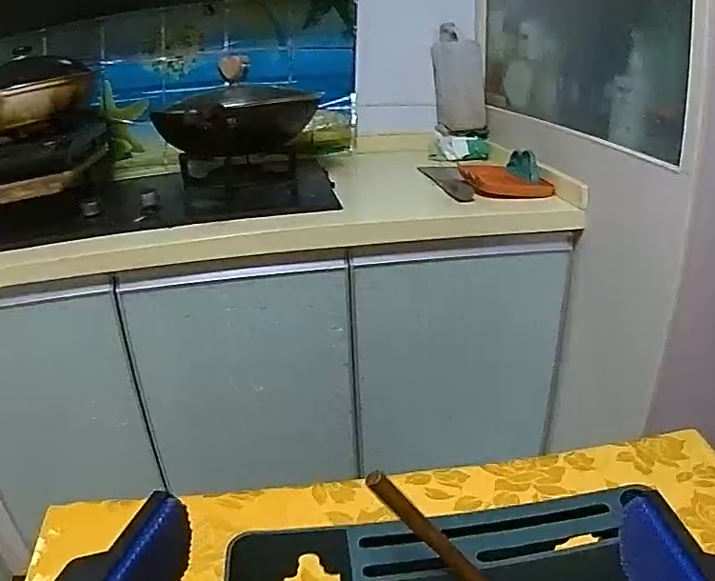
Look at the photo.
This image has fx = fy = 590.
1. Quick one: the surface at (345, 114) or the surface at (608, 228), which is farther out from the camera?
The surface at (345, 114)
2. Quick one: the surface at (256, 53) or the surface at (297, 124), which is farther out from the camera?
The surface at (256, 53)
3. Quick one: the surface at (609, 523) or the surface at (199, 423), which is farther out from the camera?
The surface at (199, 423)
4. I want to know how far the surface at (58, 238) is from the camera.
86.3 cm
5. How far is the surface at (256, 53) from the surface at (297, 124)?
34.4 cm
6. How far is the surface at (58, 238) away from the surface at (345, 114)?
73.7 cm
